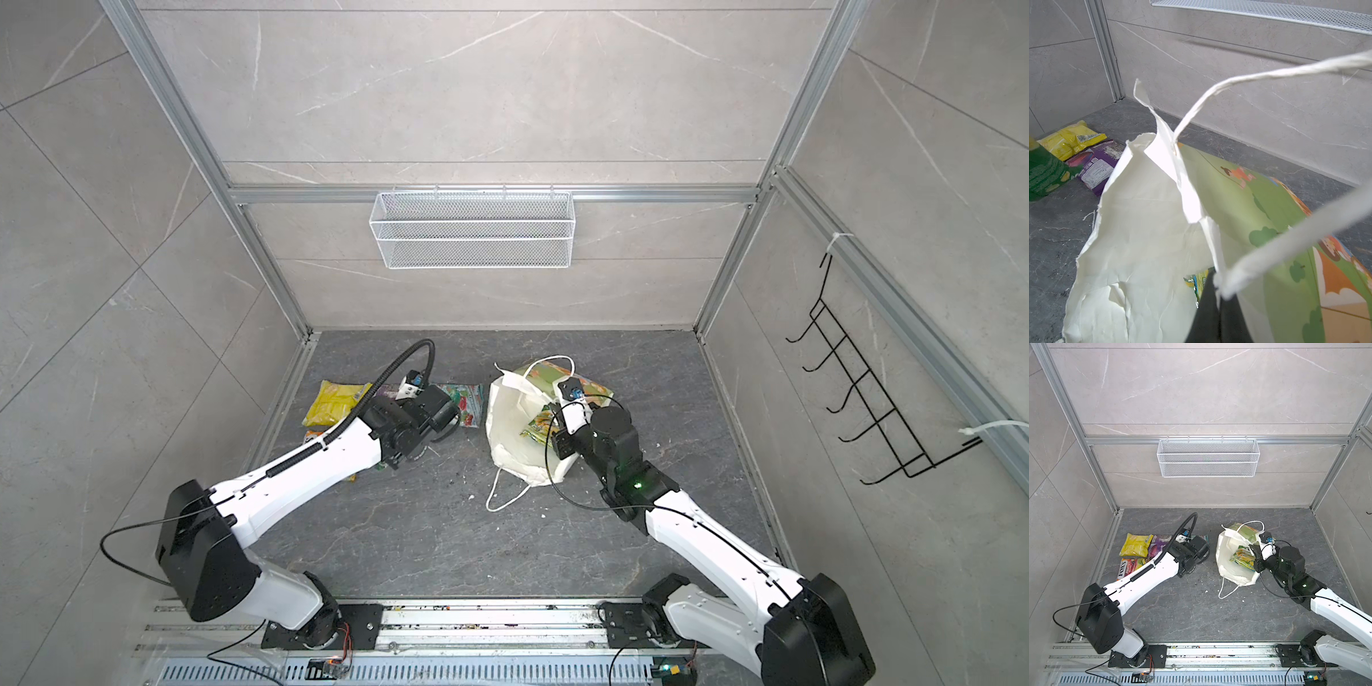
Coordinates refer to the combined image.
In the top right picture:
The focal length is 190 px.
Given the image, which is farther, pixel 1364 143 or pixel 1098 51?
pixel 1098 51

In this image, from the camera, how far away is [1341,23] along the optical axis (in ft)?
0.851

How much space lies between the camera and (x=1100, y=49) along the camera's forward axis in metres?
0.707

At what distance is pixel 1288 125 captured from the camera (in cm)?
48.3

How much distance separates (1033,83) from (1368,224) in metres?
0.926

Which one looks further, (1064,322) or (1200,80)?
(1200,80)

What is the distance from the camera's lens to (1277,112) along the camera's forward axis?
18.95 inches

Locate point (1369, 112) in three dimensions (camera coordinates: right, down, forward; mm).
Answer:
(355, -115, 367)

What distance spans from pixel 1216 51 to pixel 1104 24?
16.93 inches

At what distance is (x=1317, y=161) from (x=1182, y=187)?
498 mm

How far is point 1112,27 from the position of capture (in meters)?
0.671

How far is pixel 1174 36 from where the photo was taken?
1.806 feet

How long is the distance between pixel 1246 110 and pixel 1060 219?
48.6 centimetres

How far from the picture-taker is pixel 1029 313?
0.287 metres

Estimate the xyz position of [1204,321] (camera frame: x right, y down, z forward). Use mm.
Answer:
(2, 48, 65)

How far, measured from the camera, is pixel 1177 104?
67.3 centimetres

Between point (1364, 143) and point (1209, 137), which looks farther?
point (1209, 137)

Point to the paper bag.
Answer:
(1141,237)
